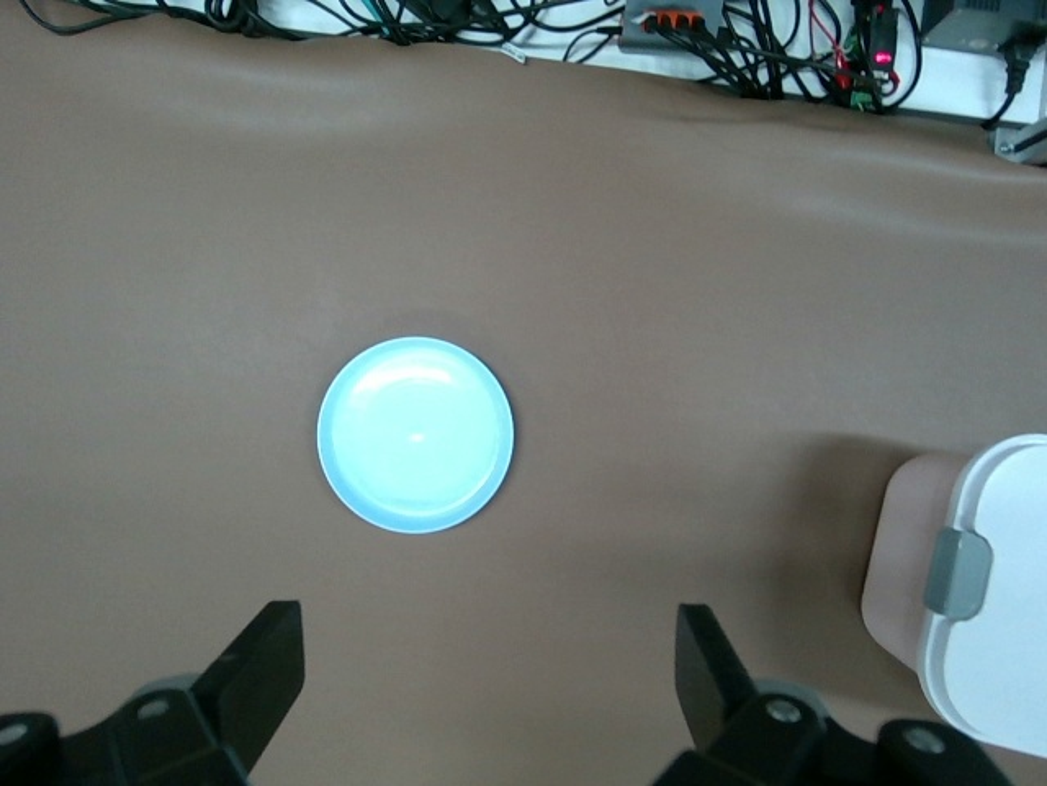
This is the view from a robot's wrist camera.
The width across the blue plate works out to 0.19 metres.
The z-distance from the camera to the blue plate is 0.61 metres.
